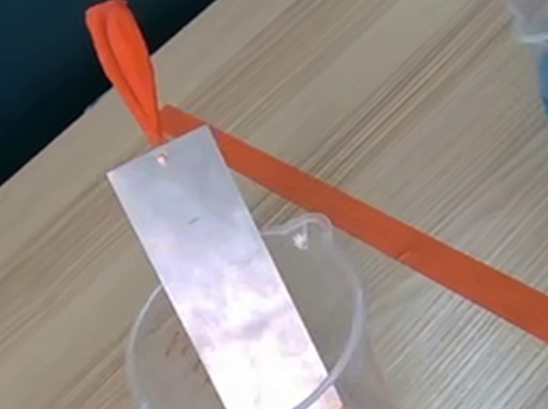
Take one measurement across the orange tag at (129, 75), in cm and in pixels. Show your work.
Actual size ≈ 5.6 cm
Edges: (105, 2), (153, 143)
Size in the image = √((153 − 105)² + (143 − 2)²) = 149 px
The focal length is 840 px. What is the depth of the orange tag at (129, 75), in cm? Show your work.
Distance = focal length × actual size / size in the image = 840 × 5.6 / 149 = 31.6 cm
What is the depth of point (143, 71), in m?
0.320
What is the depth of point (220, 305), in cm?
33.5
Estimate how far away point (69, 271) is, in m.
0.507
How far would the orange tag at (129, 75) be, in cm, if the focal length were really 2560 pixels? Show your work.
Distance = focal length × actual size / size in the image = 2560 × 5.6 / 149 = 96.2 cm
